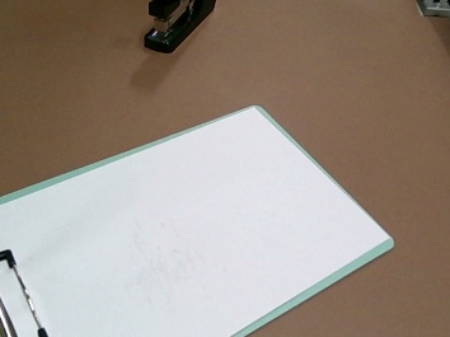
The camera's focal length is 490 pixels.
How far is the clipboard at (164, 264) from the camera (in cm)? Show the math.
Real size ~ 30.0 cm
Opposite edges: (10, 322), (350, 196)
Size in the image = sqrt((350 - 10)**2 + (322 - 196)**2) = 363 px
Depth = focal length * real size / size in the image = 490 * 30.0 / 363 = 40.5 cm
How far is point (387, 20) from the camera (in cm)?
69.9
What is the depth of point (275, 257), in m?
0.411
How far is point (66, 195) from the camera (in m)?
0.436
